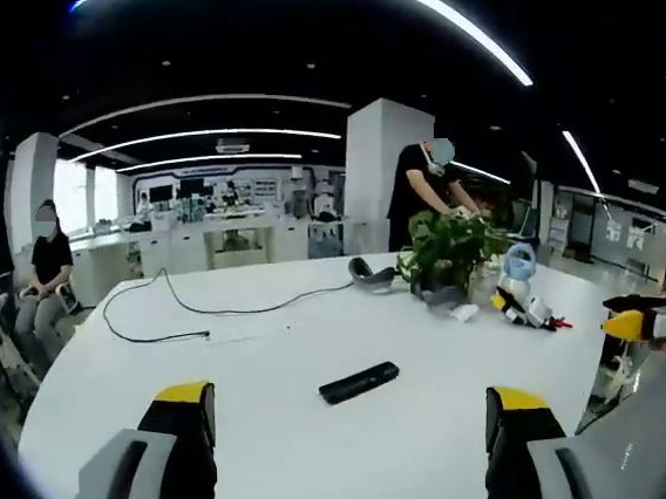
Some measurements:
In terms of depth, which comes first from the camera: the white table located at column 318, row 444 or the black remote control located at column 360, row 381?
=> The white table is nearer the lens.
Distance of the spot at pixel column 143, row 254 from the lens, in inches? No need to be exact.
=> 80 inches, roughly.
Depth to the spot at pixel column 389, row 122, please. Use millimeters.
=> About 2694 millimeters.
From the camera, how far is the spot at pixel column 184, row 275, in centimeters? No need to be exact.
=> About 93 centimeters.
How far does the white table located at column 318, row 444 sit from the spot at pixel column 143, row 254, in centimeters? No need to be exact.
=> Best guess: 265 centimeters.
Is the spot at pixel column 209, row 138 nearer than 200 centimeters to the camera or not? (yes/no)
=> No.
